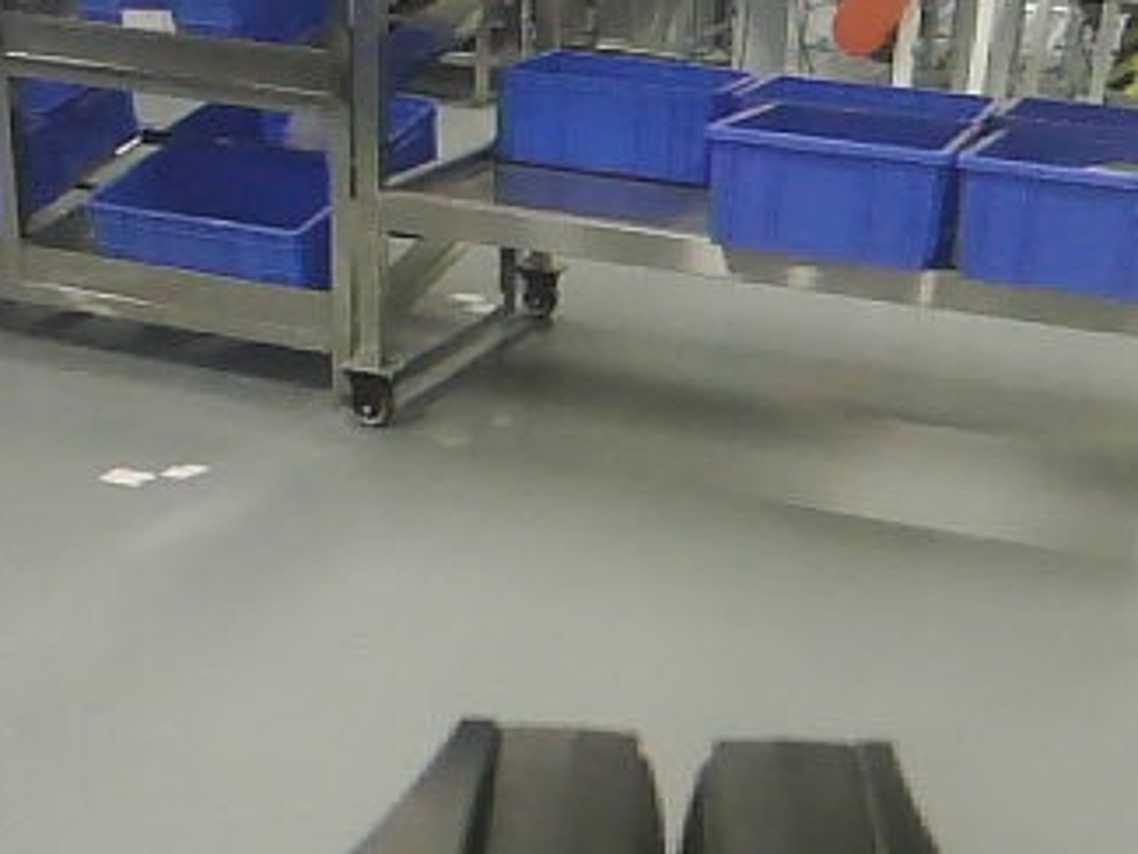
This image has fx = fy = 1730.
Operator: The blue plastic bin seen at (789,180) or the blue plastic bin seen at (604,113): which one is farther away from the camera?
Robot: The blue plastic bin seen at (604,113).
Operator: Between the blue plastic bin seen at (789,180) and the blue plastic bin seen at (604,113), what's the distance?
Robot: Around 523 millimetres.
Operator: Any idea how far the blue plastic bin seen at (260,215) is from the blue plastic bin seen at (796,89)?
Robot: Around 971 millimetres.
